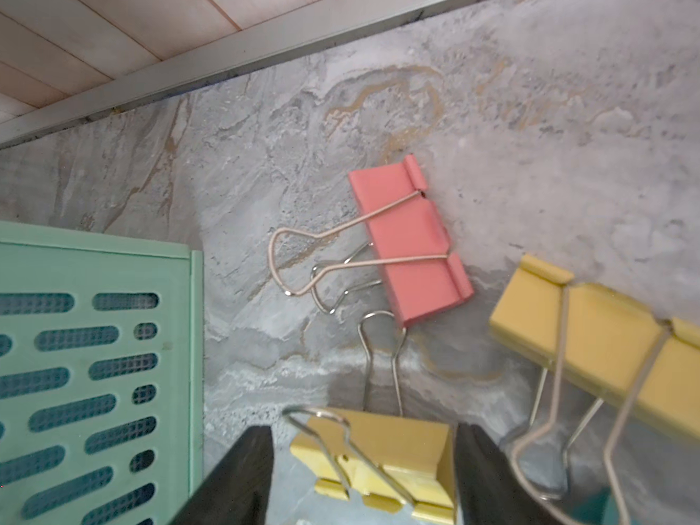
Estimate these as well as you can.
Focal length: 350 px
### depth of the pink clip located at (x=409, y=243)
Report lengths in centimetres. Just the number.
11.2

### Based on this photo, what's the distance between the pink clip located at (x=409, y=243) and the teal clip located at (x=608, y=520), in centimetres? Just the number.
8.7

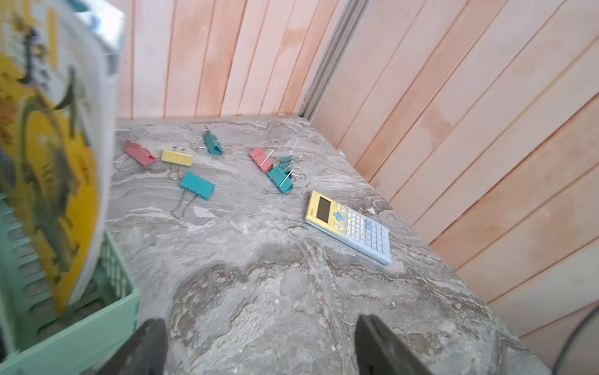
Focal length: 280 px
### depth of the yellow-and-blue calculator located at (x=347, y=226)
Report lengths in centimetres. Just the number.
50.6

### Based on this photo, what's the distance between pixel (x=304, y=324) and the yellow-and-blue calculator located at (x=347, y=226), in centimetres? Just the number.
18.8

